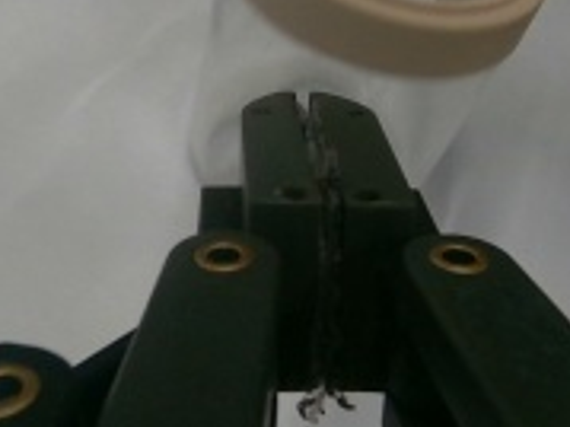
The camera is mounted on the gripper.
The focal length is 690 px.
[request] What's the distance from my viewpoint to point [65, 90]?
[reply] It's 23.2 cm away.
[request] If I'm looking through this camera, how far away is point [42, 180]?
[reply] Depth: 21.1 cm.
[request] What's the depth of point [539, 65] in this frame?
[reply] About 29.8 cm.
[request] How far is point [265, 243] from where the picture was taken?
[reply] Approximately 8.1 cm.
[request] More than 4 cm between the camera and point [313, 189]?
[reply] yes
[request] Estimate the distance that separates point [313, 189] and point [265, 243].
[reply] ~1.2 cm
